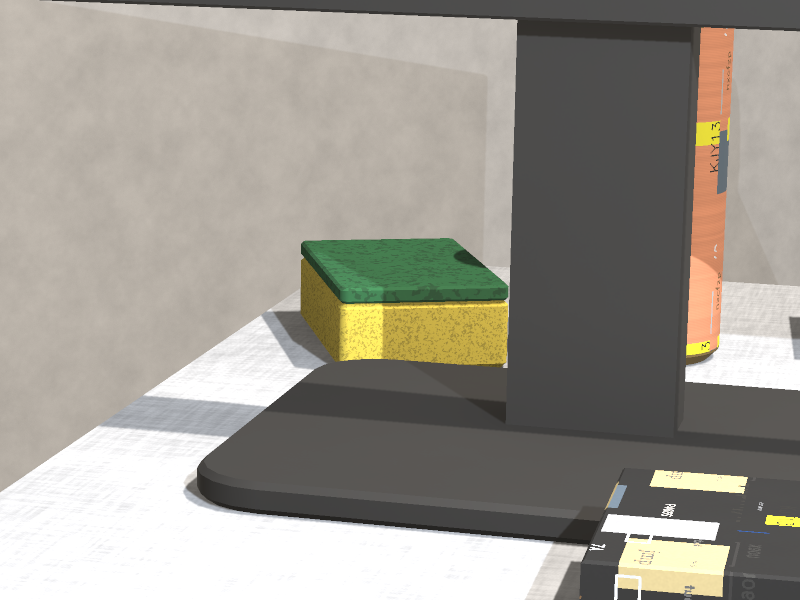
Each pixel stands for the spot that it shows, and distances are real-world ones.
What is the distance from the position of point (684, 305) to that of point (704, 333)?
0.14 meters

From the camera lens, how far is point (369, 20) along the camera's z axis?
3.51 m

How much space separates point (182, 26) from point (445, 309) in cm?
252.4

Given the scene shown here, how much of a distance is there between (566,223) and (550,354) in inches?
1.71

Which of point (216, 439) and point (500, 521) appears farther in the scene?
point (216, 439)

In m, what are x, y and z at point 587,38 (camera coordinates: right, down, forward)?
(0.059, -0.082, 0.744)

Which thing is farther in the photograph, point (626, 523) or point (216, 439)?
point (216, 439)

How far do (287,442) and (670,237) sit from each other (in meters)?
0.14

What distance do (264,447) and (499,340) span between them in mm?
173

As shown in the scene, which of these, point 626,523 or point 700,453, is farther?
point 700,453

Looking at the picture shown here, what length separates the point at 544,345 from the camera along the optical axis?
2.515 feet

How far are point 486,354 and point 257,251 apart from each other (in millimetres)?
2609

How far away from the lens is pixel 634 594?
57.7 cm

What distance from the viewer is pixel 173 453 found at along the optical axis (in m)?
0.77

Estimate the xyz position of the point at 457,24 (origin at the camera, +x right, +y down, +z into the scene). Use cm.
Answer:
(8.7, -41.8, 359.5)

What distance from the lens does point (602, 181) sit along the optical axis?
2.465 ft

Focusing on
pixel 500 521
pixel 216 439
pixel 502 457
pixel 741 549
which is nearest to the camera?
pixel 741 549

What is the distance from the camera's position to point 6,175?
3260 mm

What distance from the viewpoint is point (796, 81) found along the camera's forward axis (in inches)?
156.03

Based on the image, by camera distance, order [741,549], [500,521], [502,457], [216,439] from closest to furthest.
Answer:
1. [741,549]
2. [500,521]
3. [502,457]
4. [216,439]

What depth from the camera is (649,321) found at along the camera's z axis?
75.6 centimetres

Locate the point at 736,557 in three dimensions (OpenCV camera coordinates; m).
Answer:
(0.083, 0.063, 0.582)

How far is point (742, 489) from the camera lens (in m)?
0.64
